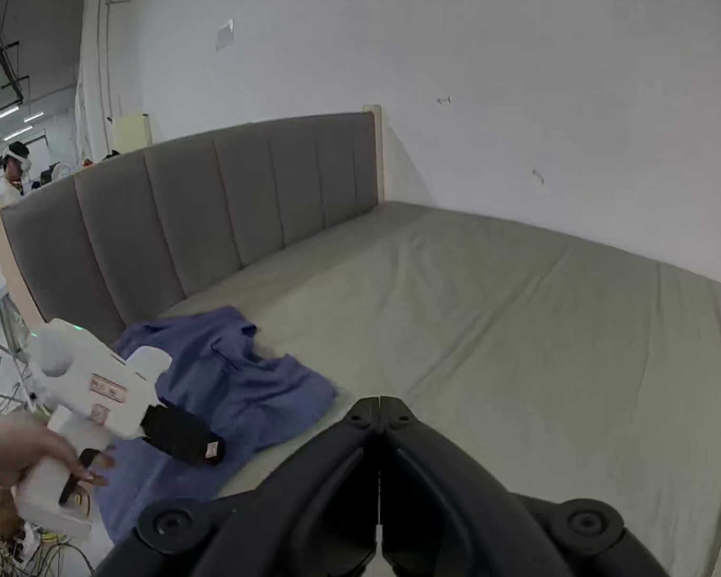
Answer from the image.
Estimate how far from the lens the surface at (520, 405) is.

338 mm.

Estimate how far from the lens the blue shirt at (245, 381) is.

408 mm.

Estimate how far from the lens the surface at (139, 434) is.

217 mm.

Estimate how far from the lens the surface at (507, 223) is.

875 mm.

